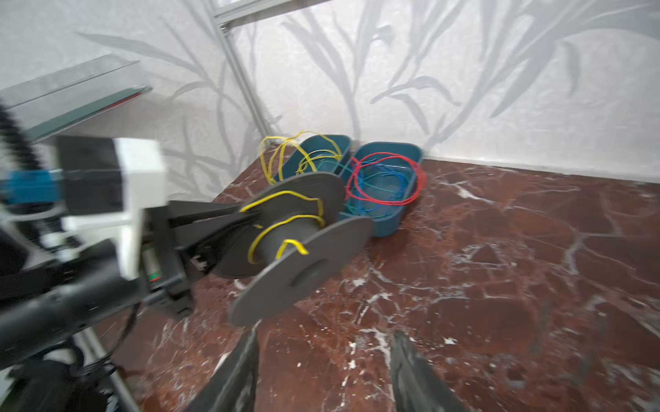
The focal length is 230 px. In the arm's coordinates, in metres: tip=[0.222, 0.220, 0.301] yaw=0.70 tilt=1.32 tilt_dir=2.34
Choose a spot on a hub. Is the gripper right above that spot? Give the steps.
Hub: pixel (280, 238)
Spot straight below the gripper: below the picture
Gap right in the picture: about -0.069 m
Gap up in the picture: about 0.138 m
Picture right, in the arm's axes = (cos(yaw), sin(yaw)) = (cos(0.70), sin(0.70)) = (0.765, 0.644)
Picture up, in the arm's axes = (-sin(yaw), cos(yaw)) = (-0.644, 0.765)
Move = gap right * picture right + gap up * picture up = -0.069 * (0.765, 0.644) + 0.138 * (-0.644, 0.765) = (-0.142, 0.061) m
New position = tip + move = (0.222, 0.220) + (-0.142, 0.061) = (0.080, 0.281) m
Length of the move = sqrt((-0.142)^2 + 0.061^2) = 0.155 m
Lined up (within 0.02 m)? 0.155 >= 0.02, so no
